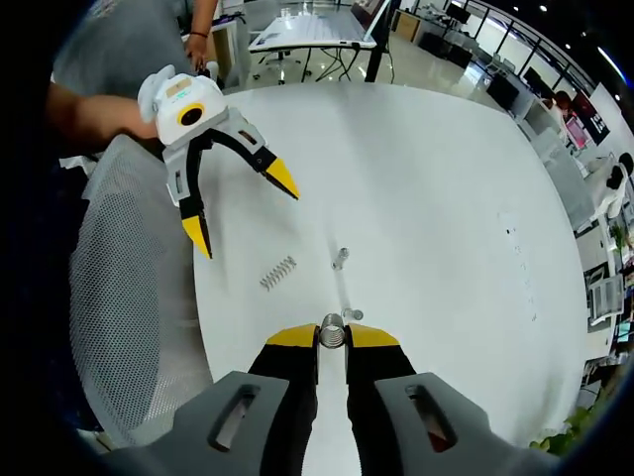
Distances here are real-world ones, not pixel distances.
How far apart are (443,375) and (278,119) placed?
54.3cm

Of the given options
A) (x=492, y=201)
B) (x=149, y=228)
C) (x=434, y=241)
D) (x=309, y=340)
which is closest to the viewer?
(x=309, y=340)

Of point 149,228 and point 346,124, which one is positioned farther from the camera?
point 346,124

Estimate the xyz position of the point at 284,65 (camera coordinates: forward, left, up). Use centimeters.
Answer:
(179.7, 45.9, 193.3)

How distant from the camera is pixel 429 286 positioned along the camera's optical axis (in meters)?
0.274

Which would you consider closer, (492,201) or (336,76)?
(492,201)

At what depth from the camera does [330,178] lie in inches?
12.91

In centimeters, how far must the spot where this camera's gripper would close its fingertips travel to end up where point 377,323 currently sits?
15.0

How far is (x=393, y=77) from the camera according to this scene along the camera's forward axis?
191.6 centimetres

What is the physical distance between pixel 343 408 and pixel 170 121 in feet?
1.202

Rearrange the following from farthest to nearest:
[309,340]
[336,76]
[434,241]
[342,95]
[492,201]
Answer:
[336,76], [342,95], [492,201], [434,241], [309,340]

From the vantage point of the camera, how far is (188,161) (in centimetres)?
18.1

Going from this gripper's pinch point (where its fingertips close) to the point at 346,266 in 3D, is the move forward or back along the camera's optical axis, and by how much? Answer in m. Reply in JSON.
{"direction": "forward", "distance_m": 0.151}

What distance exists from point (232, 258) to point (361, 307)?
0.606 ft

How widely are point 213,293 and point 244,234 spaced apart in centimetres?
9.3

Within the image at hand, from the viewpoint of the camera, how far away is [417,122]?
0.418m

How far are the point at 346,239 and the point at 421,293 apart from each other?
134 millimetres

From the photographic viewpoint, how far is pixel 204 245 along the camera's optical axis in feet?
0.631

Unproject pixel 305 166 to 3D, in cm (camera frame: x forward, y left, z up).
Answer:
(33.4, 3.2, 11.4)

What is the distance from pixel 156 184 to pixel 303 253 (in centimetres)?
24.8

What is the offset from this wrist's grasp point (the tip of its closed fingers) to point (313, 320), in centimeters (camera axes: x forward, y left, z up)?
(12.1, 1.8, -4.5)

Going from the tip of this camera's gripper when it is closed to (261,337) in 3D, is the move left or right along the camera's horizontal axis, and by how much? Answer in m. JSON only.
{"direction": "left", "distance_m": 0.084}

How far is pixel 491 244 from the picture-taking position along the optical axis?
0.311 m

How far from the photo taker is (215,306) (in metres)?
0.241

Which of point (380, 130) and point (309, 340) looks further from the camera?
point (380, 130)

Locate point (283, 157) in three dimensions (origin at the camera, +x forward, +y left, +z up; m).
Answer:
(0.339, 0.070, 0.134)

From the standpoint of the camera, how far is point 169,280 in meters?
0.237
